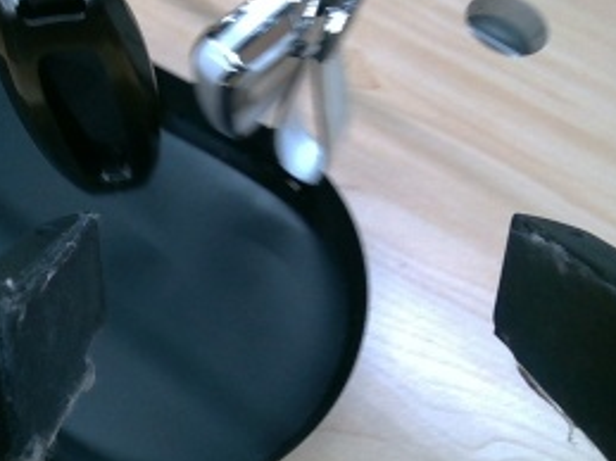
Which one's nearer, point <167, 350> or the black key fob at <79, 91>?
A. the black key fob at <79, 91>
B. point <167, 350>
A.

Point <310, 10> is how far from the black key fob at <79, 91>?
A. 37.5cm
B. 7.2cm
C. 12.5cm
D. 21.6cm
B.

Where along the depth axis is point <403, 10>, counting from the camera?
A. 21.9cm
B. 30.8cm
B.

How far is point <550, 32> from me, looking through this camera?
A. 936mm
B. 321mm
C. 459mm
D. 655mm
B.

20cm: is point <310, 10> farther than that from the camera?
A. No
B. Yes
A.

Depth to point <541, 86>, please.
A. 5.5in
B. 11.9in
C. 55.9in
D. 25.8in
B.

